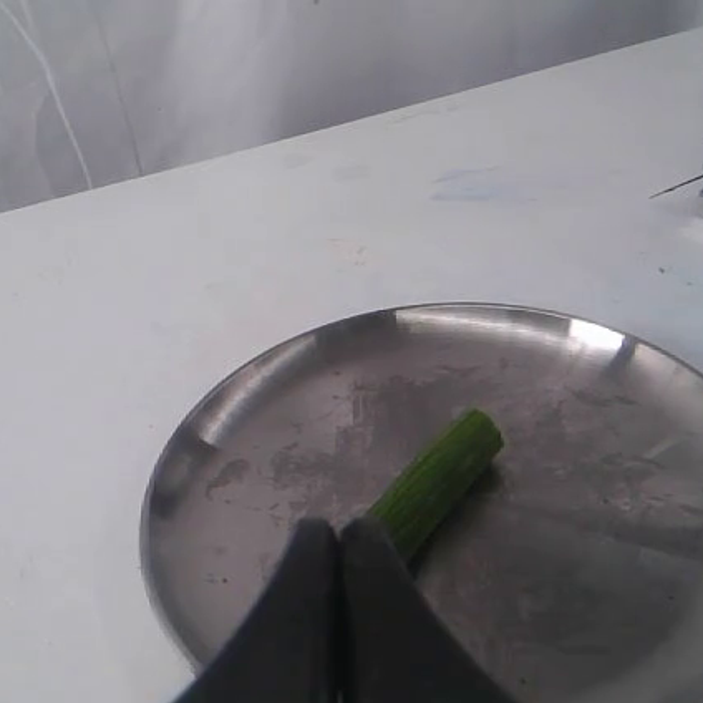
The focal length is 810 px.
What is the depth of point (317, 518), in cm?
33.9
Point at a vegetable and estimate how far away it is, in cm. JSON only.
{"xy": [441, 473], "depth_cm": 32.6}
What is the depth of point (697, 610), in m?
0.280
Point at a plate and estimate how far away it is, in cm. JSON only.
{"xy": [612, 572], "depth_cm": 29.9}
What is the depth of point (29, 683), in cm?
28.8
